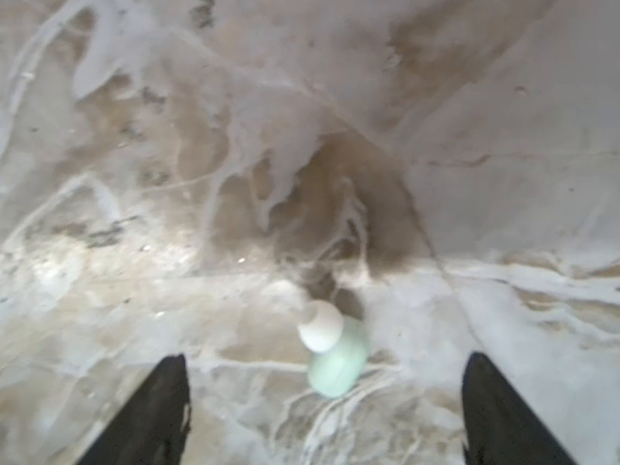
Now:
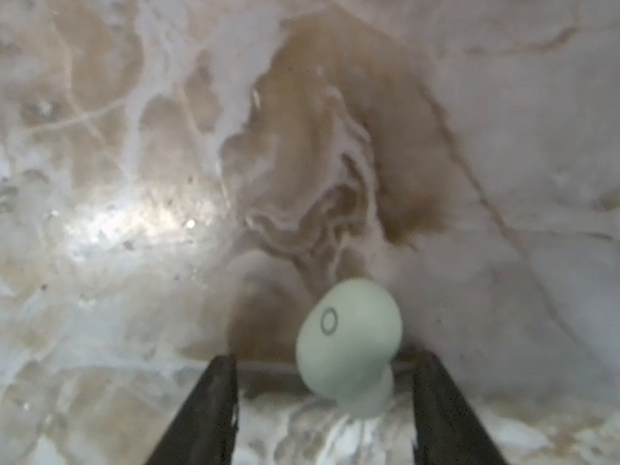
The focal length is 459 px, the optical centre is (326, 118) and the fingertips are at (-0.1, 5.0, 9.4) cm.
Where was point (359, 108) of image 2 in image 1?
[361, 191]
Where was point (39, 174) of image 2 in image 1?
[141, 220]
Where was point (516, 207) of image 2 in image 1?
[452, 260]
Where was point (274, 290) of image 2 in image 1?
[292, 309]
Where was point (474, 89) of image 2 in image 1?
[431, 185]
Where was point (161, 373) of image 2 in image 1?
[201, 370]
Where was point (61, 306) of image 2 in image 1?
[136, 316]
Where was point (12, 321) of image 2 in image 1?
[96, 327]
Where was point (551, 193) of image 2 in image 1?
[473, 252]
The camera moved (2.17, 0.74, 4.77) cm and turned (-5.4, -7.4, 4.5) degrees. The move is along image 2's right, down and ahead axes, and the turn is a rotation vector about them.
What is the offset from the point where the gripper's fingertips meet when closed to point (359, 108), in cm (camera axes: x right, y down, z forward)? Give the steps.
In image 1: (361, 191)
Lens distortion: small
Without the rotation = (361, 191) rotated by (5.4, 7.4, -4.5) degrees = (425, 143)
Parallax in x = 425 - 359 = 66 px
Pixels from centre = 425 - 326 = 99 px
Depth = (focal length * move right - pixels from centre * move ahead) / parallax = (459 * 2.17 - 99 * 4.77) / 66 = (996.03 - 472.23) / 66 = 523.8 / 66 = 7.9 cm
Right of the camera = (x - centre x) * depth / focal length = (359 - 326) * 7.9 / 459 = 0.6 cm
Down from the camera = (y - centre y) * depth / focal length = (108 - 118) * 7.9 / 459 = -0.2 cm
Offset = (right, down, depth) - fingertips = (0.6, -0.2, 7.9) - (-0.1, 5.0, 9.4) = (0.7, -5.2, -1.5) cm
Between the fingers? no
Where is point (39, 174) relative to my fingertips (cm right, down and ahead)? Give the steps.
In image 1: (141, 220)
Lens distortion: small
Without the rotation = (141, 220) rotated by (5.4, 7.4, -4.5) degrees = (216, 183)
Parallax in x = 216 - 39 = 177 px
Pixels from centre = 216 - 326 = -110 px
Depth = (focal length * move right - pixels from centre * move ahead) / parallax = (459 * 2.17 - (-110) * 4.77) / 177 = (996.03 - (-524.7)) / 177 = 1520.73 / 177 = 8.6 cm
Right of the camera = (x - centre x) * depth / focal length = (39 - 326) * 8.6 / 459 = -5.4 cm
Down from the camera = (y - centre y) * depth / focal length = (174 - 118) * 8.6 / 459 = 1.0 cm
Offset = (right, down, depth) - fingertips = (-5.4, 1.0, 8.6) - (-0.1, 5.0, 9.4) = (-5.3, -4.0, -0.8) cm
Between the fingers? no
